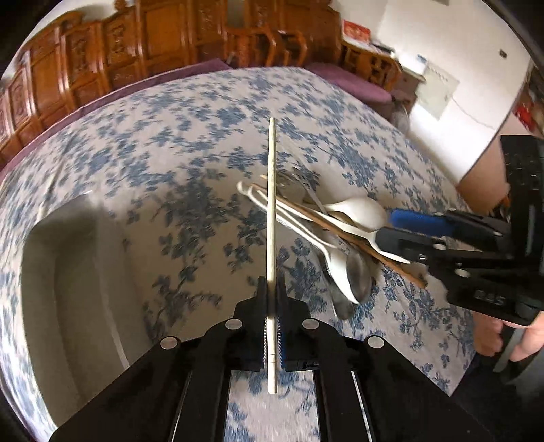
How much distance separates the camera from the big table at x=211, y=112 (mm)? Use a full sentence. The distance between the lens and the big table at x=211, y=112 is 305 mm.
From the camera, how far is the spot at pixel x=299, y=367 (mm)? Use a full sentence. The estimated depth of the spot at pixel x=299, y=367 from the camera is 66 mm.
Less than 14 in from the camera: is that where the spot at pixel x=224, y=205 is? Yes.
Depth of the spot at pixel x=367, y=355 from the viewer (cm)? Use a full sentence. From the lens, the spot at pixel x=367, y=355 is about 6.1 cm away.
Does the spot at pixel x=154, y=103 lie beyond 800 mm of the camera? No.
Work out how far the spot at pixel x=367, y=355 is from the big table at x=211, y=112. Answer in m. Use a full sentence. A string stretched from the spot at pixel x=367, y=355 to the big table at x=211, y=112 would measure 0.375 m.
